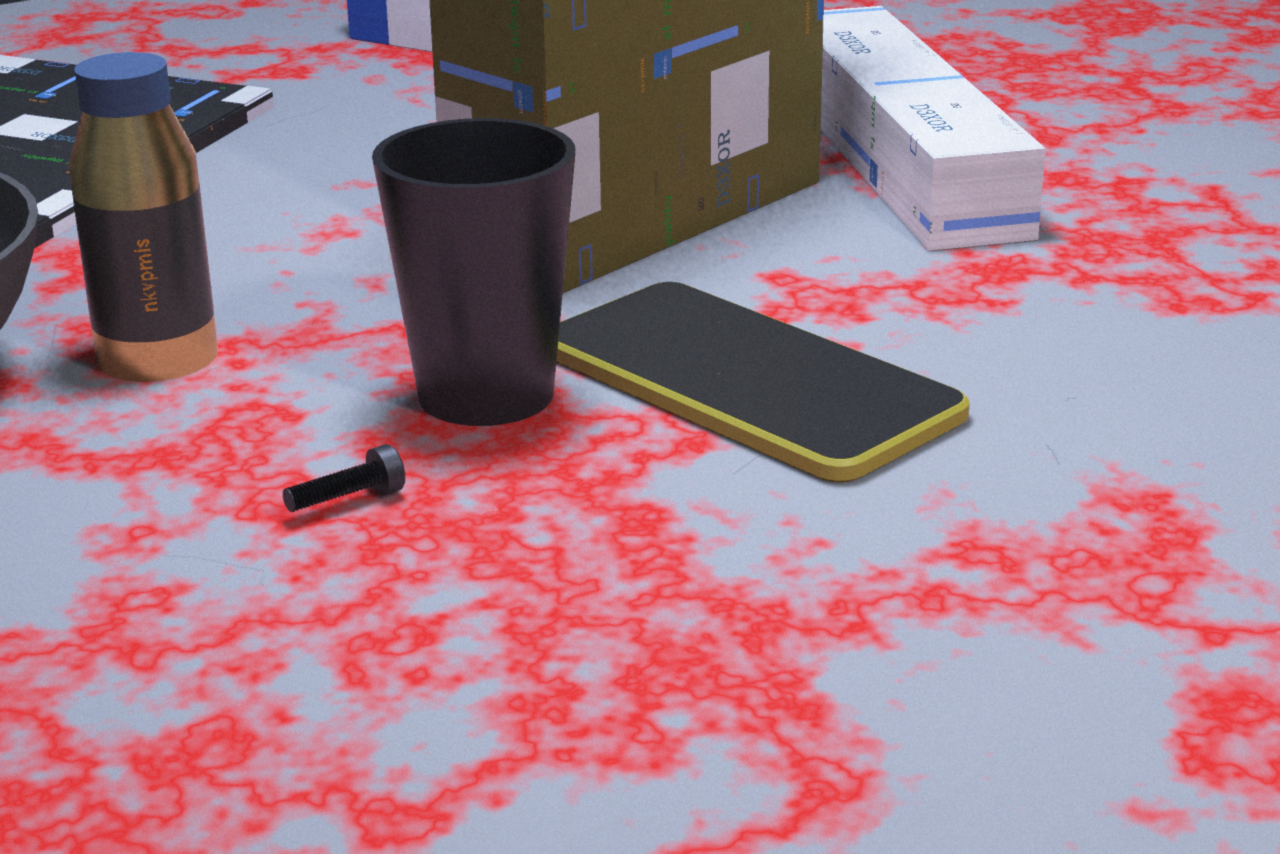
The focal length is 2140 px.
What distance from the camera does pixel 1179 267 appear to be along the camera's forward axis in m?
0.820

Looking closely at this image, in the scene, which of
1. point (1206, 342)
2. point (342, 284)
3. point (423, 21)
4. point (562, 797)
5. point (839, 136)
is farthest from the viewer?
point (423, 21)

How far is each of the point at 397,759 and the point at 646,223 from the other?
33.4cm

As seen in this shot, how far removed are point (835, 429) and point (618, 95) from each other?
179mm

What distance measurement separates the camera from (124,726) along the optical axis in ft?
1.832

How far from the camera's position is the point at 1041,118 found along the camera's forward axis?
0.976 meters

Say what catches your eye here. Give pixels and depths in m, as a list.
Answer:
- box [926, 136]: 0.839 m
- bolt [351, 480]: 0.657 m

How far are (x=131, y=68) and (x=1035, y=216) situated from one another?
351mm

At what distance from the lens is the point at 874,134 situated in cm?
88.7

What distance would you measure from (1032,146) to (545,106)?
7.67 inches

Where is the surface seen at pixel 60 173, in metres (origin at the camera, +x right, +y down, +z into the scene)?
(-0.244, -0.107, 0.901)

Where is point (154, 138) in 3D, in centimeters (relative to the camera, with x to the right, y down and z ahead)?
(-16.1, -9.6, 71.1)

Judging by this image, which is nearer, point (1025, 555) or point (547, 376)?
point (1025, 555)

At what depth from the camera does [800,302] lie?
795 millimetres

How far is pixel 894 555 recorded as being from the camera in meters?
0.631

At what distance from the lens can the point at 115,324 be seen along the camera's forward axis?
734mm

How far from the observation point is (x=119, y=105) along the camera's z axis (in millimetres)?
703

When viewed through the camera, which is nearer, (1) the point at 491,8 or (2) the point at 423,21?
(1) the point at 491,8
